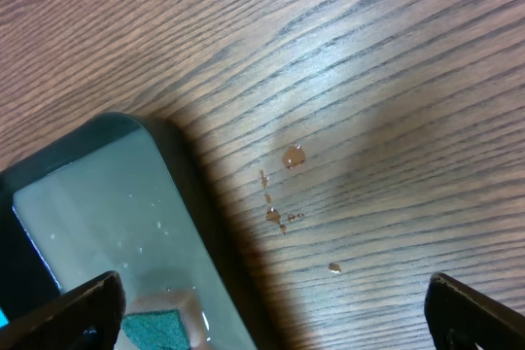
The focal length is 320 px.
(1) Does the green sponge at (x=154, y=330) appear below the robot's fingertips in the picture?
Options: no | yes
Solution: yes
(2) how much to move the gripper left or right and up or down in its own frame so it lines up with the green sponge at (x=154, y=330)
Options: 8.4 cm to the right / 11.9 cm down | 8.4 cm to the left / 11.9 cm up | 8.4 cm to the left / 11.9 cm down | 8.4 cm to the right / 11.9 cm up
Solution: 8.4 cm to the left / 11.9 cm down
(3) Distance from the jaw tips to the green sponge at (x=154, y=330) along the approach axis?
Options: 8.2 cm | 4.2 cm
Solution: 8.2 cm
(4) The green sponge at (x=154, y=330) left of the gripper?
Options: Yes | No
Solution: Yes
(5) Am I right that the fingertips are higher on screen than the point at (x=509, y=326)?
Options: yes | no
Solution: yes
